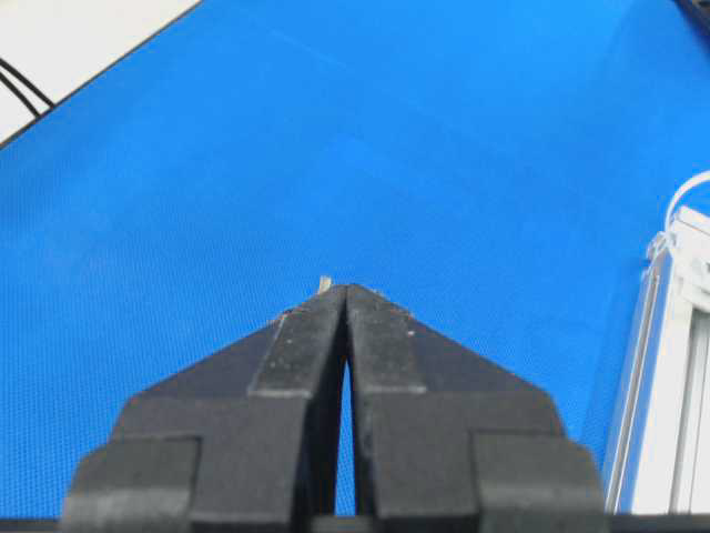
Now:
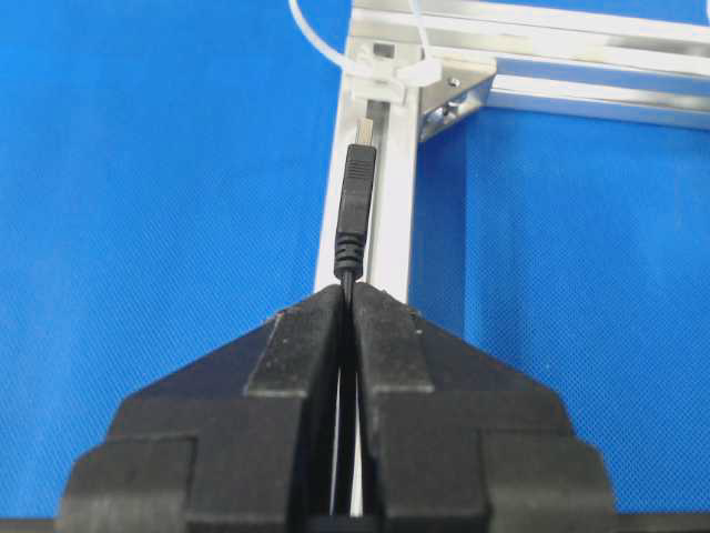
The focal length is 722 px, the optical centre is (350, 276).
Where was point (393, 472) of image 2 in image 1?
on the gripper
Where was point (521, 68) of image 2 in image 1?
out of view
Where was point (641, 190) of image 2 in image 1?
out of view
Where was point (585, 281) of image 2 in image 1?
out of view
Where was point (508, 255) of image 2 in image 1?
out of view
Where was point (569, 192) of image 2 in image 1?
out of view
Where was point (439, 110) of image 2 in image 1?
out of view
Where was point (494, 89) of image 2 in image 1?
out of view
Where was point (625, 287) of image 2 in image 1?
out of view
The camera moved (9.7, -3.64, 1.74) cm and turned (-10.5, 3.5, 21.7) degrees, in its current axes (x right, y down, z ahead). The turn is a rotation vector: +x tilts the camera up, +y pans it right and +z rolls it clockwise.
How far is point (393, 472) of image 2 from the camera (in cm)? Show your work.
Same point in image 1: it moves with the camera, so can't triangulate
Estimated depth ~ 7.2 cm
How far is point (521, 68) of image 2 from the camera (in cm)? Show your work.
Same point in image 1: out of view, so can't triangulate
Estimated depth ~ 26.4 cm
